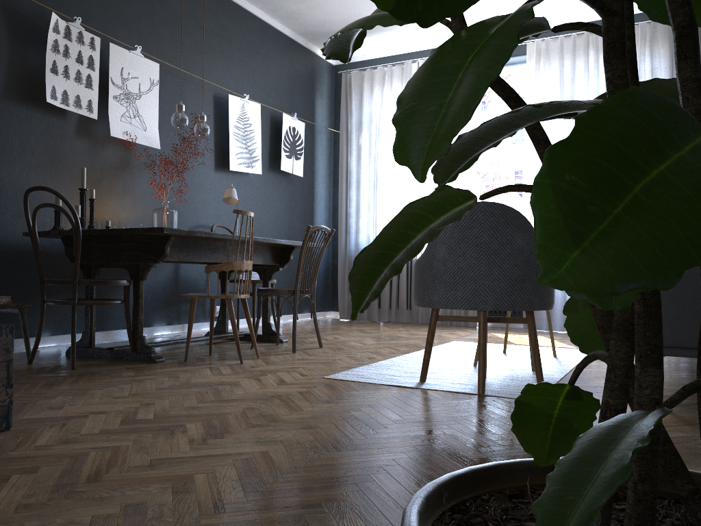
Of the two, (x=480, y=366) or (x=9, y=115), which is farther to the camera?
(x=9, y=115)

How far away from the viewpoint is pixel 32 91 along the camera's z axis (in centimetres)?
376

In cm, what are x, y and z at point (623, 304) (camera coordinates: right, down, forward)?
(16, 2, 36)

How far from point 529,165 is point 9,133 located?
437 cm

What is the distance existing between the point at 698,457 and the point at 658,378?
155 centimetres

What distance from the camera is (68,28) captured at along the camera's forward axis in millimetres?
3875

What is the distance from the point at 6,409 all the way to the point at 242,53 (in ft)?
14.6

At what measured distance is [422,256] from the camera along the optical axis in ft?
9.04

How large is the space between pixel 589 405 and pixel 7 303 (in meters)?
3.38

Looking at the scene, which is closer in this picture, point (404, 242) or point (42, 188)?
point (404, 242)

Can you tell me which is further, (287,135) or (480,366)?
(287,135)

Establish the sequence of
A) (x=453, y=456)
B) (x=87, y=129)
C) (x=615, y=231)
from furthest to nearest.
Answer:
(x=87, y=129), (x=453, y=456), (x=615, y=231)

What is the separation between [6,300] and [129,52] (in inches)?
79.8

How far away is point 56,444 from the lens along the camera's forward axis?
1.72 metres

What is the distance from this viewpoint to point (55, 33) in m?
3.79

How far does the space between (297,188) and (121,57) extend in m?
2.49

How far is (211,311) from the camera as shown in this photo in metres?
3.63

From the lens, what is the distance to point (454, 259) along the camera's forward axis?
8.53ft

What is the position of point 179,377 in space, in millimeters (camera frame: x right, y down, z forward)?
(-814, 495, 2880)

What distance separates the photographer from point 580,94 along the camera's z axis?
5.65 metres

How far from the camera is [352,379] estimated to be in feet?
9.43

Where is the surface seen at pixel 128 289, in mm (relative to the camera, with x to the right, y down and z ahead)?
(-1233, 92, 3368)

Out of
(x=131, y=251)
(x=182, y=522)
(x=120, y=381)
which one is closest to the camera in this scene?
(x=182, y=522)
